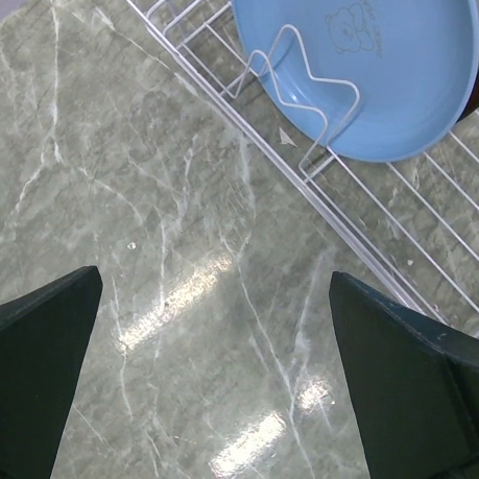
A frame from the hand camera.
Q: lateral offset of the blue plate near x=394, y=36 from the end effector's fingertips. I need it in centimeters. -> right by 11.2 cm
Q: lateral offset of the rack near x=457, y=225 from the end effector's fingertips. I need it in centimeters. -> right by 21.0 cm
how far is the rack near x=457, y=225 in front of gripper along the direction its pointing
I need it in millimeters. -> roughly 160 mm
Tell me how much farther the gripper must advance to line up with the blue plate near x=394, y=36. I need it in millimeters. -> roughly 190 mm
